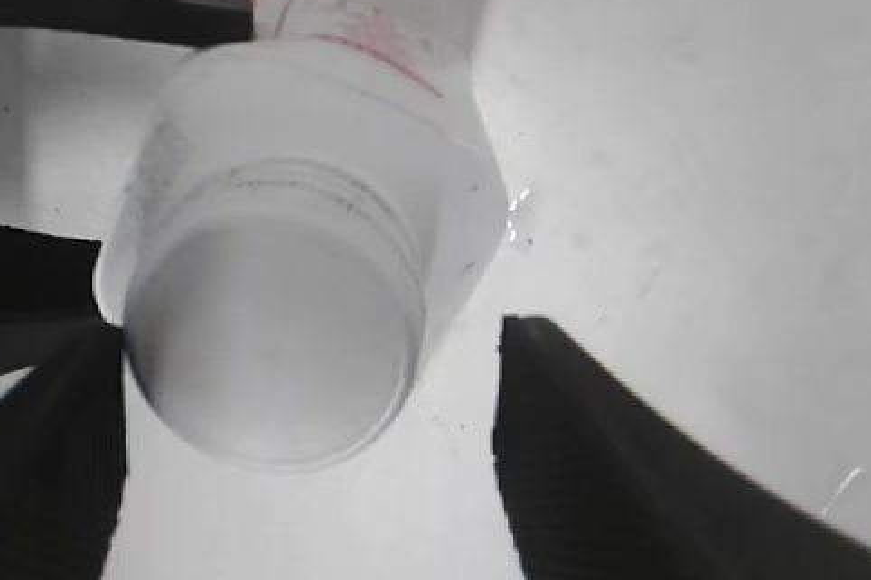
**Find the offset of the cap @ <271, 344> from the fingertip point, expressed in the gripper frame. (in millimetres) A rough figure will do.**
5 millimeters left, 13 millimeters up, 10 millimeters back

